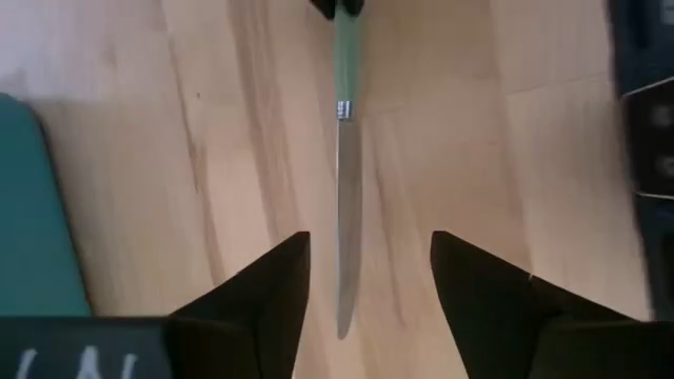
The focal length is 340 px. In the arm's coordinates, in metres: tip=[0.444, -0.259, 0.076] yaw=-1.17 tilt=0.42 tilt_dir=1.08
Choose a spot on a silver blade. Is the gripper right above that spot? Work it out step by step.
Silver blade: pixel (347, 212)
Going straight down, the gripper lands at: (397, 224)
Gap right in the image ≈ -0.028 m
Gap up in the image ≈ 0.006 m
Image right, in the arm's axes = (cos(yaw), sin(yaw)) = (cos(-1.17), sin(-1.17)) = (0.390, -0.921)
Image up, in the arm's axes = (-sin(yaw), cos(yaw)) = (0.921, 0.390)
Move = gap right · image right + gap up · image up = -0.028 · (0.390, -0.921) + 0.006 · (0.921, 0.390) = (-0.005, 0.028) m
Target = tip + move = (0.444, -0.259) + (-0.005, 0.028) = (0.439, -0.231) m
Distance to move = √((-0.005)² + 0.028²) = 0.028 m
Lined up (within 0.02 m)? 0.028 ≥ 0.02, so no
